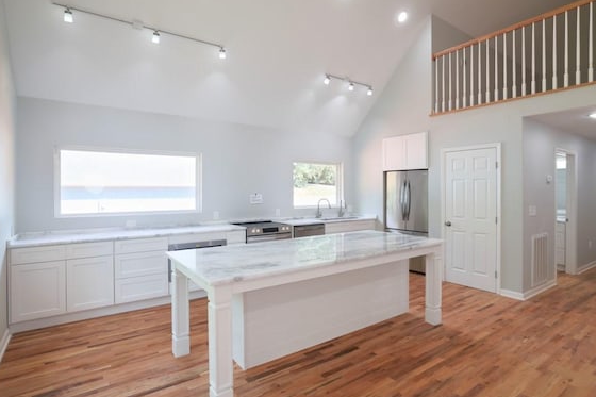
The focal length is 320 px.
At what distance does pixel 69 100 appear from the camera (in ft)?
12.5

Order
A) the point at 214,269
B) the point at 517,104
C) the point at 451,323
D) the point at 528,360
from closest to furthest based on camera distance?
the point at 214,269 < the point at 528,360 < the point at 451,323 < the point at 517,104

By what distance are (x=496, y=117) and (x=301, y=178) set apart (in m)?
3.12

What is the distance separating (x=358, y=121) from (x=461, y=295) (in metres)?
3.44

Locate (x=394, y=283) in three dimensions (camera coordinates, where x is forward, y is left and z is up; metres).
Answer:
(3.49, -1.03, -0.90)

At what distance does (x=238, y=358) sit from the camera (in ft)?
8.45

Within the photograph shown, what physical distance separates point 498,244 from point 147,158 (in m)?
4.84

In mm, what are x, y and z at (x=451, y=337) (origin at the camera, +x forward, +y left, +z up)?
(3054, -1427, -1289)

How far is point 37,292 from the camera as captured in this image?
321 centimetres

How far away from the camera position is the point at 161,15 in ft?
11.0

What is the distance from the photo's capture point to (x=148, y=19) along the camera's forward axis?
3.35 m

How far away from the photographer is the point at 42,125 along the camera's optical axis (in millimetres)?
3694

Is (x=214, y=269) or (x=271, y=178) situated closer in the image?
(x=214, y=269)

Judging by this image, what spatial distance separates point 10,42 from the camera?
122 inches

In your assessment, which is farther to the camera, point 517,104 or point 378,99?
point 378,99

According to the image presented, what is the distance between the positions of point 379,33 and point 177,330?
464 centimetres

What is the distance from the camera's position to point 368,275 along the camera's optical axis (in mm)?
3248

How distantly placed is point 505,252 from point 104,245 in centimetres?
484

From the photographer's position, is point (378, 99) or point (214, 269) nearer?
point (214, 269)

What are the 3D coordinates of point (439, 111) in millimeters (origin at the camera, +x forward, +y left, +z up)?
(4928, -2159, 1339)

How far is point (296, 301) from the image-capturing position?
274cm

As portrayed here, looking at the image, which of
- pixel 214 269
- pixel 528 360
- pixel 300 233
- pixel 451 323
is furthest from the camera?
pixel 300 233

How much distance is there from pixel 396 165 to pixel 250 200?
8.29ft
